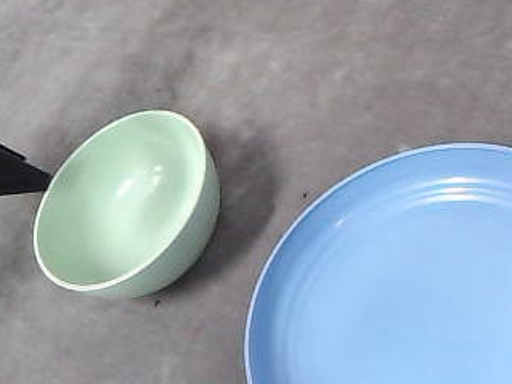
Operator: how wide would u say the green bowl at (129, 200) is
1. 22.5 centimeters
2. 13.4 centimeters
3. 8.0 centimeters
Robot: 2
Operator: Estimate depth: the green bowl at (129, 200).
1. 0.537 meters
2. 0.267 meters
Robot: 1
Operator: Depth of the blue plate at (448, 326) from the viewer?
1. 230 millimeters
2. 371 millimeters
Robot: 2
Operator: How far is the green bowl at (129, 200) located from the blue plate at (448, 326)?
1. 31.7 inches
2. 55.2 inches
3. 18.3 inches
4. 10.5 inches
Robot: 4
